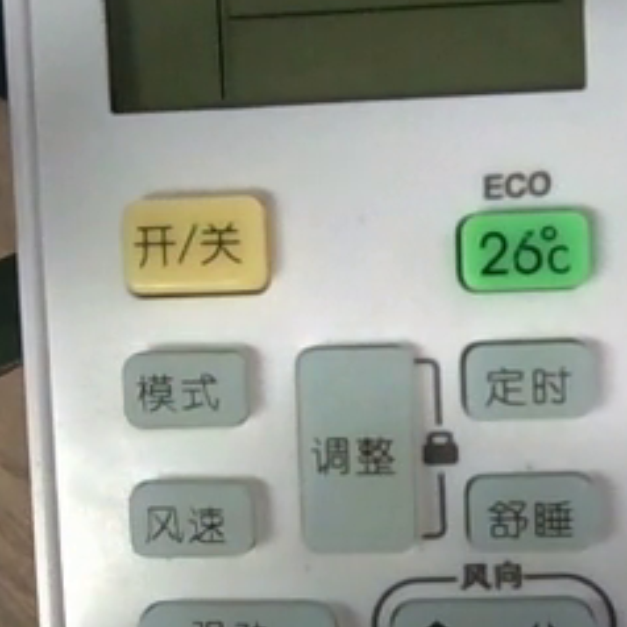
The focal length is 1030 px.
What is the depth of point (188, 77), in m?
0.08
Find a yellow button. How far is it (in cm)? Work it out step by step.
Position in the image: (188, 246)
Edges: (124, 248), (266, 243)
Span in the image = √((266 - 124)² + (248 - 243)²) = 142 px
Actual span ≈ 1.2 cm
Distance = focal length · actual span / span in the image = 1030 · 1.2 / 142 = 8.7 cm
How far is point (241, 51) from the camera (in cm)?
8.2
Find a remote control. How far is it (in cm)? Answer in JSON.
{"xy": [351, 40], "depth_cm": 8.2}
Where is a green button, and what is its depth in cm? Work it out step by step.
Position in the image: (515, 251)
Edges: (462, 251), (591, 251)
Span in the image = 591 - 462 = 129 px
Actual span ≈ 1.0 cm
Distance = focal length · actual span / span in the image = 1030 · 1.0 / 129 = 8.0 cm
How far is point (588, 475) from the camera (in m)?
0.08
